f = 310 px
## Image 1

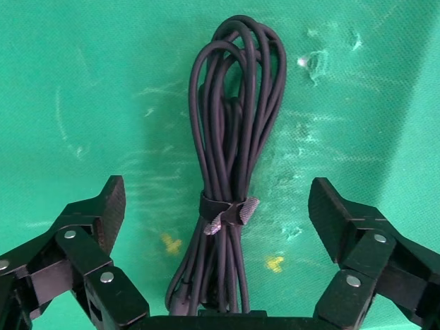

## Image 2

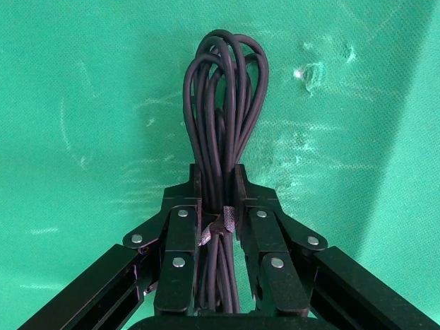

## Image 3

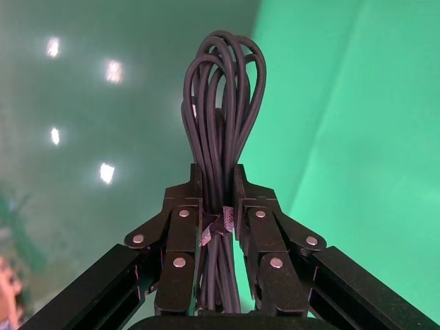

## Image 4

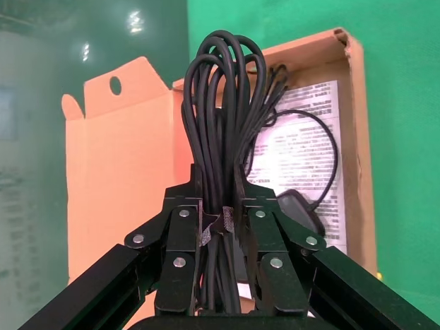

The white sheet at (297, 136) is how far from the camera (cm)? 28.4 centimeters
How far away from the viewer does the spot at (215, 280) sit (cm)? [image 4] 15.6 centimeters
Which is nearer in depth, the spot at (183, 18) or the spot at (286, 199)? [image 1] the spot at (183, 18)
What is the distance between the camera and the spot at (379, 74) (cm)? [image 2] 16.3 centimeters
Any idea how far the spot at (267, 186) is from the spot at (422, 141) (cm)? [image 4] 13.0 centimeters
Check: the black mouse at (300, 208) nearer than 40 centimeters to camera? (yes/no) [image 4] yes
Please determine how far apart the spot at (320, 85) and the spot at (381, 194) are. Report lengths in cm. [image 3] 13.3 centimeters
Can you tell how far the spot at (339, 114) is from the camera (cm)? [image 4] 26.1 centimeters
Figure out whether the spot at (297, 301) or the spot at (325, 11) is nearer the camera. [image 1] the spot at (325, 11)
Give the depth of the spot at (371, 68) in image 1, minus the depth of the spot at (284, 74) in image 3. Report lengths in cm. -19.8 centimeters
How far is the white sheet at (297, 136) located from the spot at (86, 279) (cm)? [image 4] 23.2 centimeters
